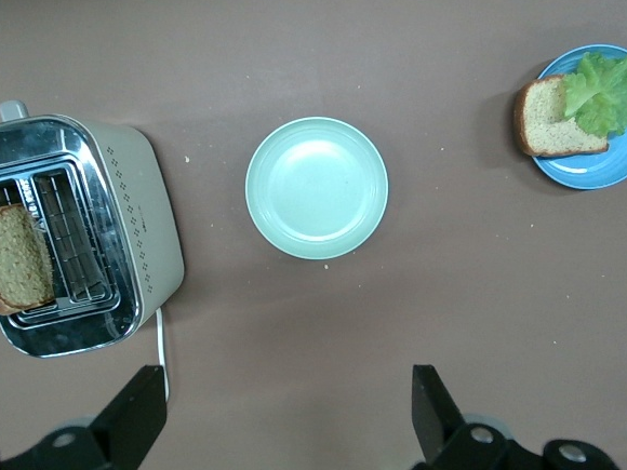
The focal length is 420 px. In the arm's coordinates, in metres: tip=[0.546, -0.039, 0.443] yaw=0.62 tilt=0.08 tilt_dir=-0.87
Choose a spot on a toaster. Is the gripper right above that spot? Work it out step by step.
Toaster: at (87, 177)
Going straight down, the gripper lands at: (308, 208)
Offset right in the image ≈ -0.218 m
Offset up in the image ≈ 0.062 m
Image right, in the arm's axes = (cos(yaw), sin(yaw)) = (cos(0.62), sin(0.62)) = (0.814, 0.581)
Image up, in the arm's axes = (-sin(yaw), cos(yaw)) = (-0.581, 0.814)
Move = offset right × image right + offset up × image up = -0.218 × (0.814, 0.581) + 0.062 × (-0.581, 0.814) = (-0.213, -0.076) m
Goal = tip + move = (0.546, -0.039) + (-0.213, -0.076) = (0.333, -0.115) m
Length of the move = √((-0.213)² + (-0.076)²) = 0.226 m
Lined up (within 0.02 m)? 0.226 ≥ 0.02, so no
